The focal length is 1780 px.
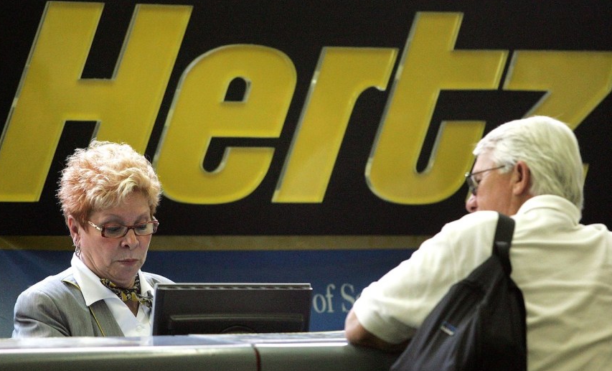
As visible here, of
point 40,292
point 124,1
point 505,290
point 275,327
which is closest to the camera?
point 505,290

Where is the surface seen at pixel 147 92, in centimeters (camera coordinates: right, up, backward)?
(-85, 50, -958)

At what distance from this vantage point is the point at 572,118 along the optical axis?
1067 cm

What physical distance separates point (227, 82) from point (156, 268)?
110cm

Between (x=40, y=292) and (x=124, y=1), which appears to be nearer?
(x=40, y=292)

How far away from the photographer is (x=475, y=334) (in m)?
3.54

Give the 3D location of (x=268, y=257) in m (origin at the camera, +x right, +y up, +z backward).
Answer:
(-0.21, -0.41, -10.16)

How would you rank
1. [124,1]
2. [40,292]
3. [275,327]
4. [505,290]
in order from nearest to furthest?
1. [505,290]
2. [275,327]
3. [40,292]
4. [124,1]

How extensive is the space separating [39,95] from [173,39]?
2.62ft

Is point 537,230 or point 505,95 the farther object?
point 505,95

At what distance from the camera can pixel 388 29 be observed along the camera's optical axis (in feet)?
32.9

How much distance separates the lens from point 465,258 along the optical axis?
3.82 m

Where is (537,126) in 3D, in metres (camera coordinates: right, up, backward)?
(0.57, 0.15, -4.40)

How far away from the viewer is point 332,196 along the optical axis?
33.5ft

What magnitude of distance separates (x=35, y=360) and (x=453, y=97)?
7.35 m

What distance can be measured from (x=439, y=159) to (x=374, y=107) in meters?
0.61

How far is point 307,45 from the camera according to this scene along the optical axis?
32.3ft

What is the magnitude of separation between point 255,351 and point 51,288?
2372 mm

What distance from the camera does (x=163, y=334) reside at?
4.53 metres

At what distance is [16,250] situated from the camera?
9370 millimetres

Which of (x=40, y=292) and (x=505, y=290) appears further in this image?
(x=40, y=292)

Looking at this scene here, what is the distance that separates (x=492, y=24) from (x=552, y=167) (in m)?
6.02

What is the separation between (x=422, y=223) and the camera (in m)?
10.5
